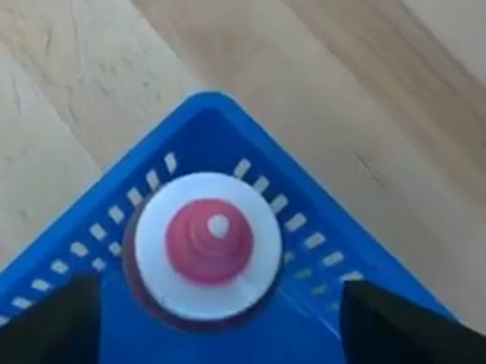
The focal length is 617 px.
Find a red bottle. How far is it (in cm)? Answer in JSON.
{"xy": [205, 245], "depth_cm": 10.5}
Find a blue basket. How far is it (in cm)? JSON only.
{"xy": [0, 304], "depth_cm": 15.2}
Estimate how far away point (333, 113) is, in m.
0.217
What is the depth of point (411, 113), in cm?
21.7
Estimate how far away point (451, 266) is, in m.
0.208
